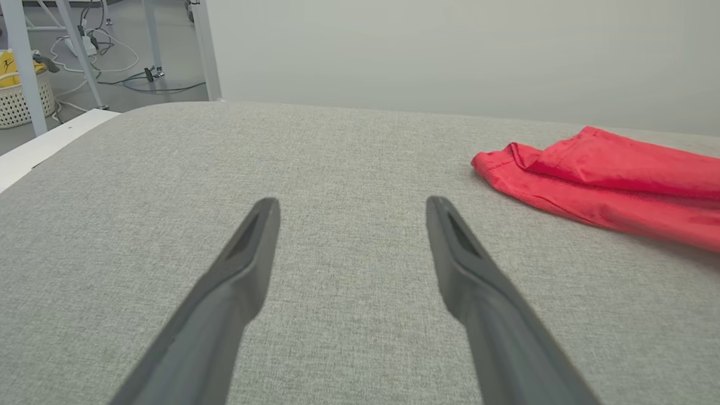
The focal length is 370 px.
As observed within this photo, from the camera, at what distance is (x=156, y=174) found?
310 millimetres

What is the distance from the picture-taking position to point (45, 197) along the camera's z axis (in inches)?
11.42

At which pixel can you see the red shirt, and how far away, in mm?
[647, 181], 297 mm

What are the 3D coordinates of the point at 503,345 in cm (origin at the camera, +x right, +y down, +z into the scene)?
(2.5, 2.5, 6.7)

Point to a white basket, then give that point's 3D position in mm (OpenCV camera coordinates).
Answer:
[7,95], at (-1087, -329, 1024)

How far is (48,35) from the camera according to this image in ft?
6.138

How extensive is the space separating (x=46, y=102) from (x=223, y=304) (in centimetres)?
148.2

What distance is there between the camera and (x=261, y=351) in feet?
0.639

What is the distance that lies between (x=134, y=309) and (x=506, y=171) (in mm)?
295

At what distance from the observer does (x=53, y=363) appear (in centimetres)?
18.3

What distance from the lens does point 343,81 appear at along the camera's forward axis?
0.672 meters

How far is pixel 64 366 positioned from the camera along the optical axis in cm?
18.3

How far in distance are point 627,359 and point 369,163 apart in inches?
8.70

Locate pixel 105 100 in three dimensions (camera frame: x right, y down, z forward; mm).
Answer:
(-938, -377, 1273)

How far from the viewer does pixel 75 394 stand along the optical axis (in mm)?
173

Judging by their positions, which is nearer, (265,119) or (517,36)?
(265,119)

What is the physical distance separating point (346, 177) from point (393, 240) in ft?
0.261

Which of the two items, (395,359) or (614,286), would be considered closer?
(395,359)

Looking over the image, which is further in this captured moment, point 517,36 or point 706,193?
point 517,36
